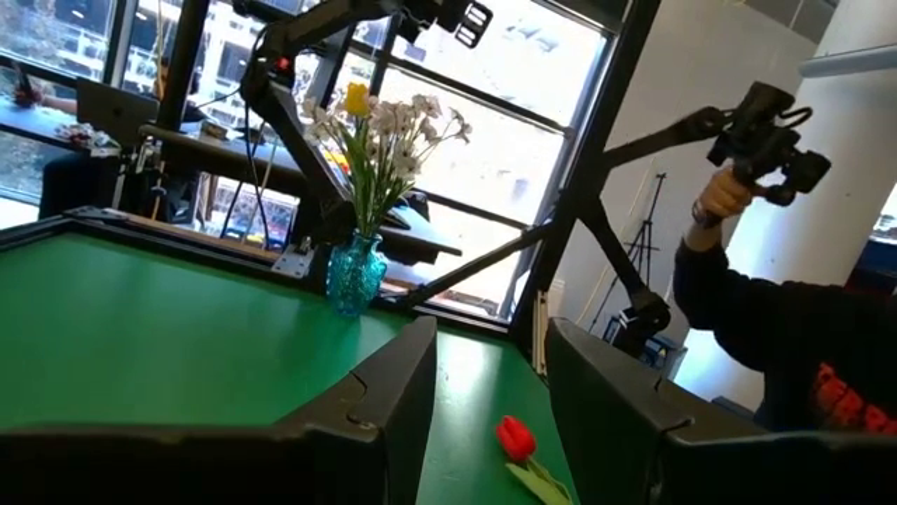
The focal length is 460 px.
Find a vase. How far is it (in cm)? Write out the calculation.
Pixel: (356, 267)
Edge pixels: (347, 314), (363, 236)
Apparent span = √((363 - 347)² + (314 - 236)²) = 80 px
Actual span ≈ 13.0 cm
Depth = focal length · actual span / apparent span = 460 · 13.0 / 80 = 74.8 cm
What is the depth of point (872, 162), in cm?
268.0
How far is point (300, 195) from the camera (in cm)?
111.3
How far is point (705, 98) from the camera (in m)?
3.185
